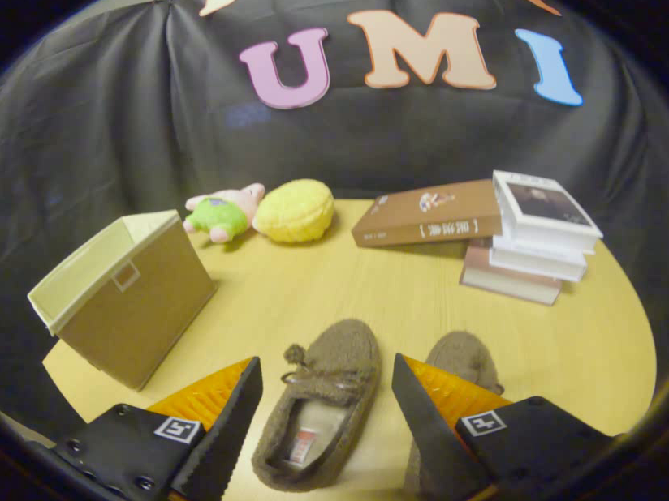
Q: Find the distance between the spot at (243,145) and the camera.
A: approx. 80.0 cm
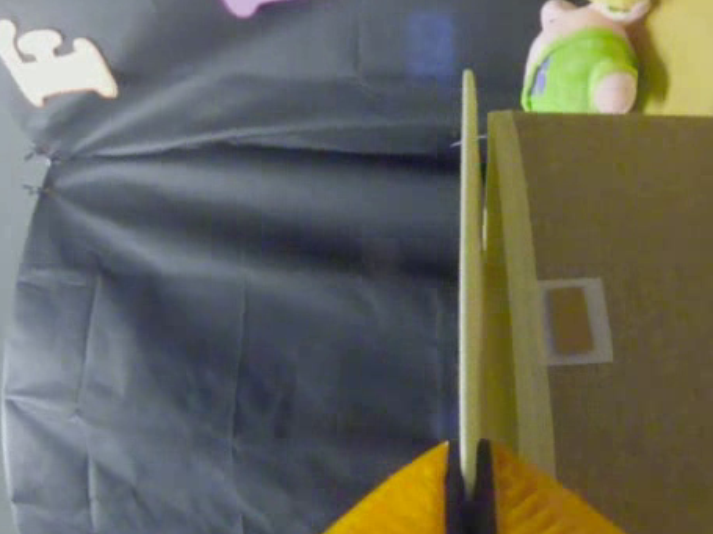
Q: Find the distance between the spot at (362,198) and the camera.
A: approx. 94.8 cm
